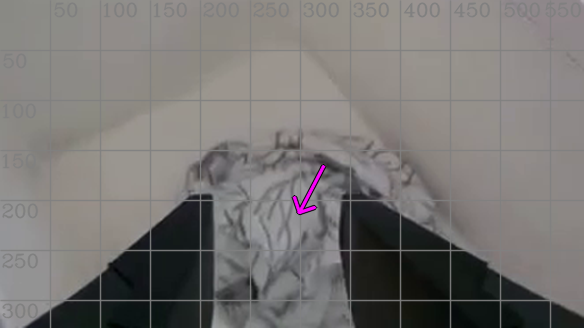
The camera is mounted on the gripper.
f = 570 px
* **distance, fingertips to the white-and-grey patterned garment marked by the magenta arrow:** 26.6 centimetres
